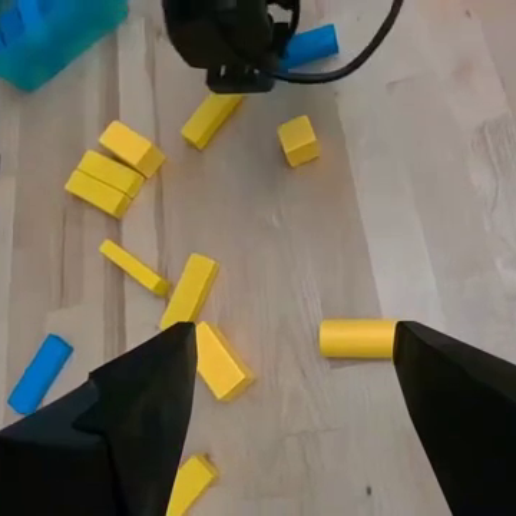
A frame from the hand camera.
### To make the centring error on the blue block near (55,351) worse, should the camera be rotated right or left?
Right.

### Plotting raw top-origin pixel (x, y) centers on a standard y-up chart, which point sits nearer the chart's top, the short yellow block near (121,141) or the blue block near (55,351)?
The blue block.

### If the wrist turned the camera away from the short yellow block near (121,141), would it be turning right or left?
Right.

